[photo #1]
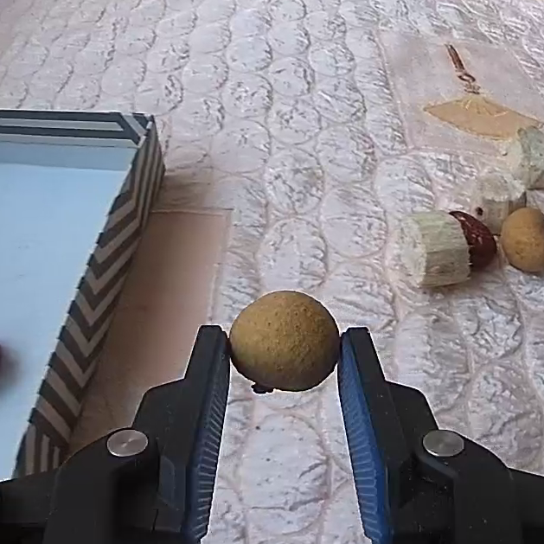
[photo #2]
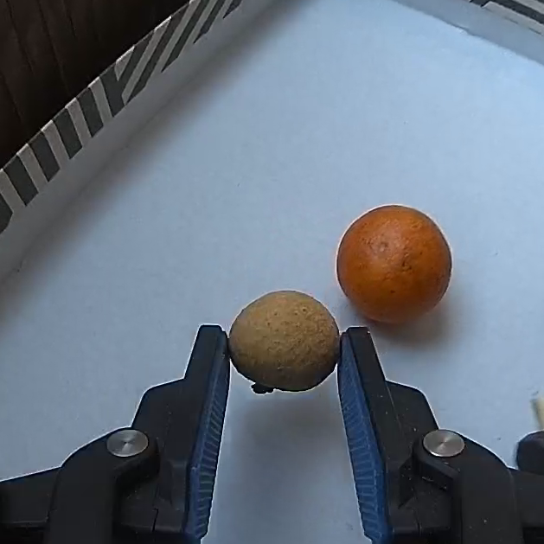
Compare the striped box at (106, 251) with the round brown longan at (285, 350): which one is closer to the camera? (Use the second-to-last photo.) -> round brown longan
